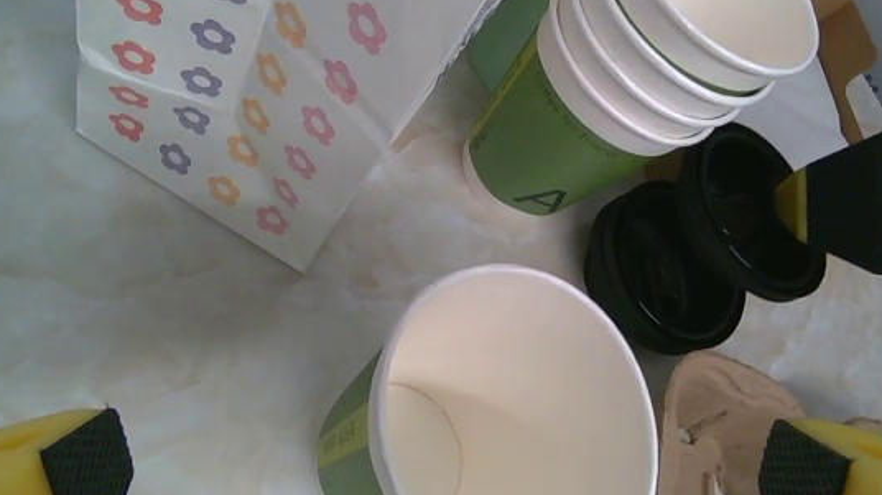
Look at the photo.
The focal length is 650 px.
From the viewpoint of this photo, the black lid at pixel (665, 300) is 32.7 centimetres away.
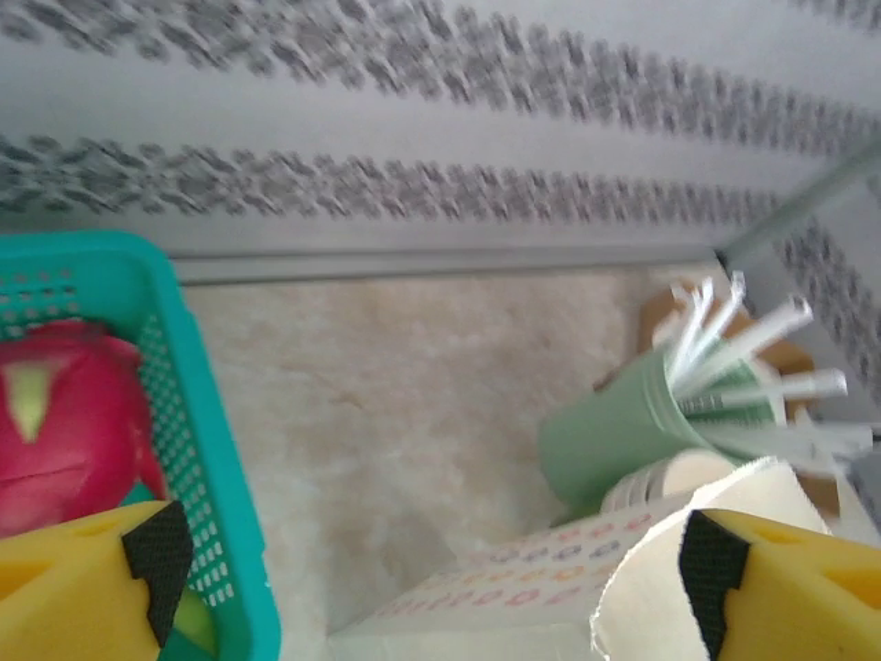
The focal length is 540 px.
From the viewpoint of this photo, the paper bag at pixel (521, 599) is 19.0 centimetres away.
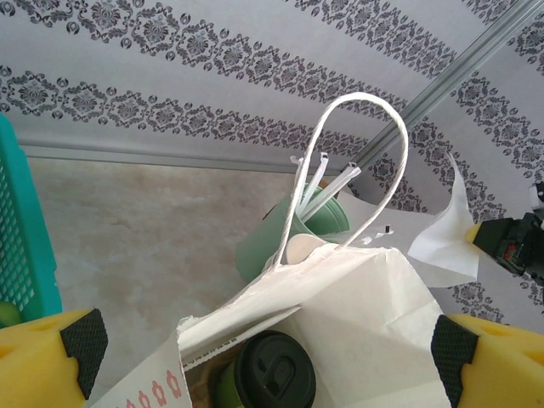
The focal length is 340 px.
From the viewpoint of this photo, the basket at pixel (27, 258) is 29.0 centimetres away.
